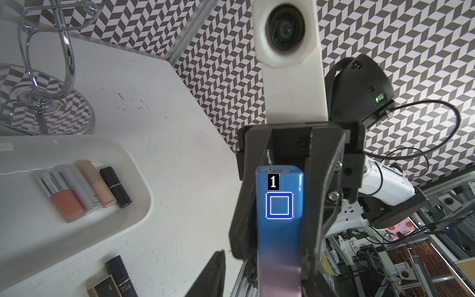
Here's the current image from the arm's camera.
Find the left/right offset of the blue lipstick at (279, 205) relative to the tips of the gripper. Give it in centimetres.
1.3 cm to the right
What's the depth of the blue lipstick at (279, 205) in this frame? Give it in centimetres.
8.1 cm
